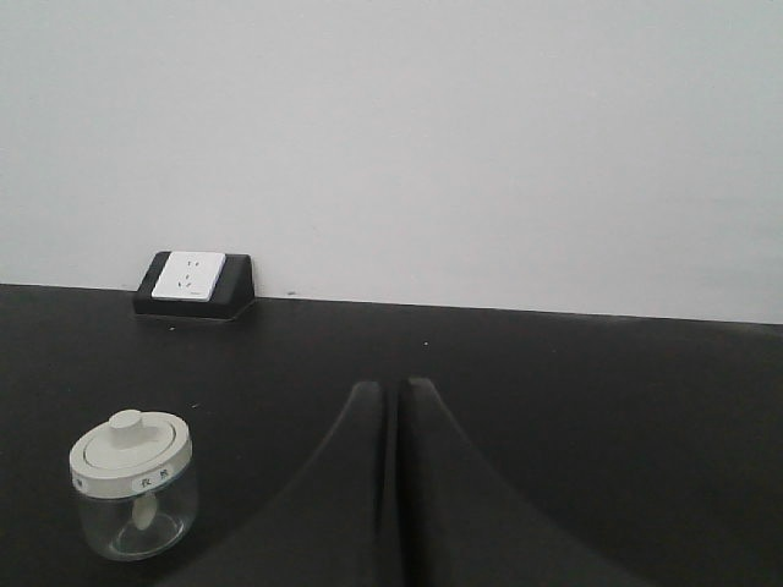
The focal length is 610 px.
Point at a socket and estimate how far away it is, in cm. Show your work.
Position in the image: (193, 283)
Endpoints: (141, 282), (254, 287)
Apparent size = sqrt((254 - 141)**2 + (287 - 282)**2) = 113 px
Actual size ~ 15.9 cm
Distance = focal length * actual size / apparent size = 610 * 15.9 / 113 = 85.8 cm
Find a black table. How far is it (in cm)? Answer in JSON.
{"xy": [612, 404], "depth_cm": 64.1}
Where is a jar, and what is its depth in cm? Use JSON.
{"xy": [132, 484], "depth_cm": 41.1}
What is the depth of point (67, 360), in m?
0.749
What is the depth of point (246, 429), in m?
0.603
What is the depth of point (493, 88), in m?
0.780
